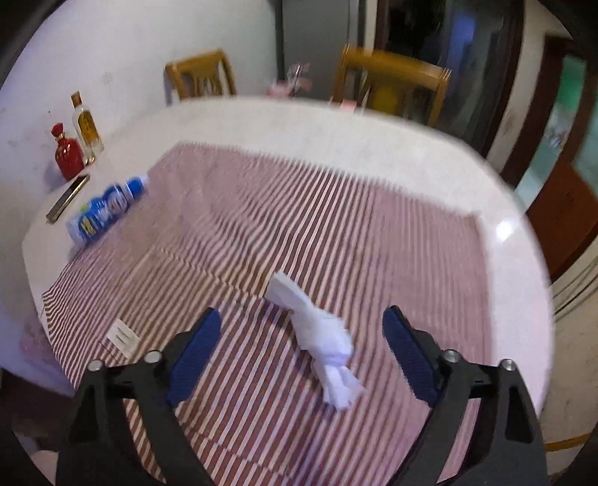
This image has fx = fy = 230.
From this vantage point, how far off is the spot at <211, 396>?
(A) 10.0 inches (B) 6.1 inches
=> B
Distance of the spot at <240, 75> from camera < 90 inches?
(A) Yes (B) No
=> A
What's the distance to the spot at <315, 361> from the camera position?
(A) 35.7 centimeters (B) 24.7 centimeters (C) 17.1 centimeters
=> C
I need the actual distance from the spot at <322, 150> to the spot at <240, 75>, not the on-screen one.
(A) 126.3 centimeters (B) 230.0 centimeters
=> A
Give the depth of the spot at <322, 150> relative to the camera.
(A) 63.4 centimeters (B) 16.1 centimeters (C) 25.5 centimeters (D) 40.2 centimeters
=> D
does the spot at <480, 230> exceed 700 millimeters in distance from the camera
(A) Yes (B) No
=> B
